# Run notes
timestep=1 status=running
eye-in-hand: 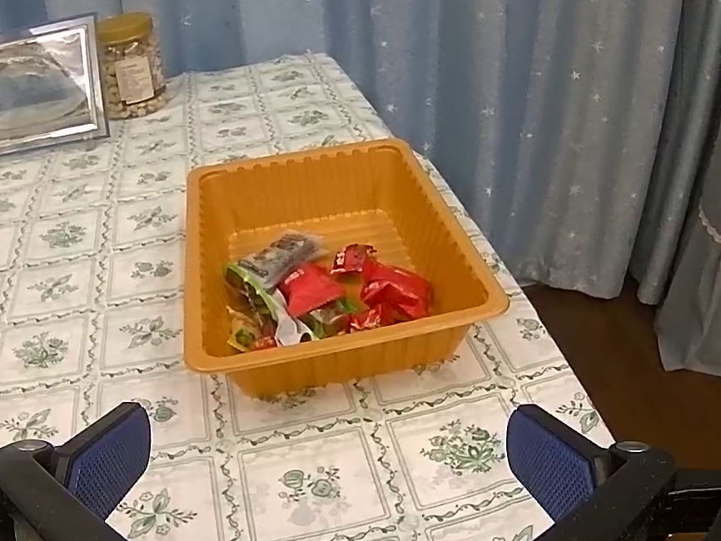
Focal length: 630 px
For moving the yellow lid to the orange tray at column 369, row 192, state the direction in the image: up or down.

down

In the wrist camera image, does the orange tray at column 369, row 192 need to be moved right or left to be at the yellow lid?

left

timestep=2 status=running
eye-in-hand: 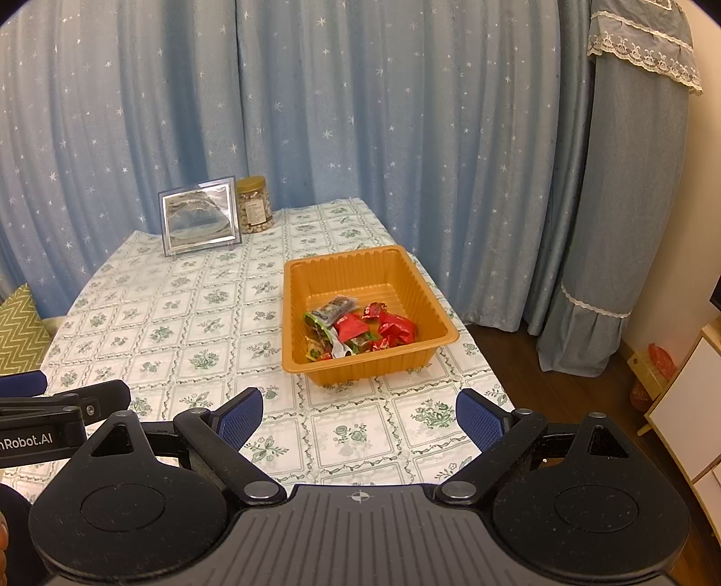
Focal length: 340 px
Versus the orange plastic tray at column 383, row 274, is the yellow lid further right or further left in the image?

left

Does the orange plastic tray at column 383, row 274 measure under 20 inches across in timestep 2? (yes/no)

yes

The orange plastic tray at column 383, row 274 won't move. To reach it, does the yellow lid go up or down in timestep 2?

down

